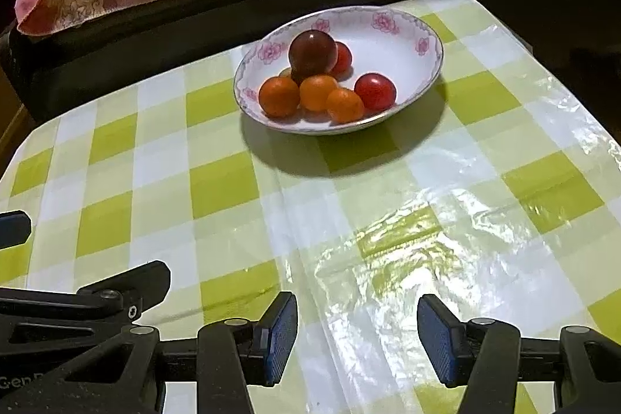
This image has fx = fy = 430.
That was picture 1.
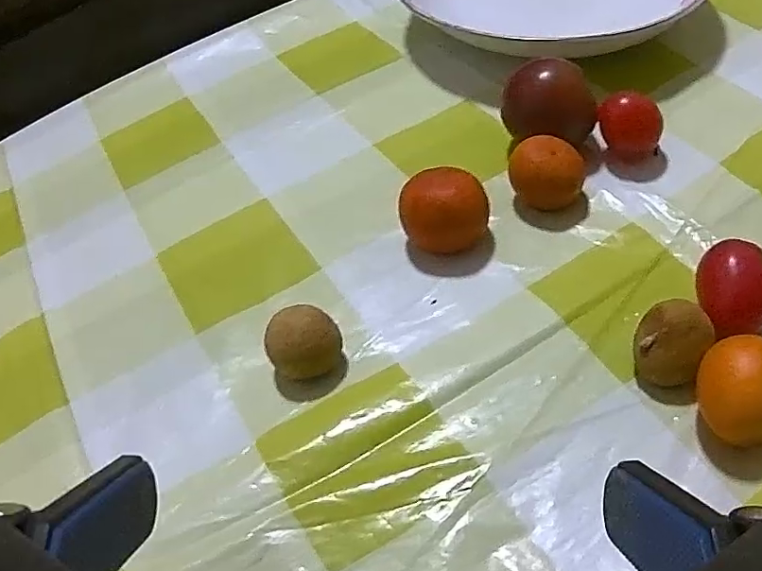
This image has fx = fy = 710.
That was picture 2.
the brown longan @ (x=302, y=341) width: 2.6 centimeters
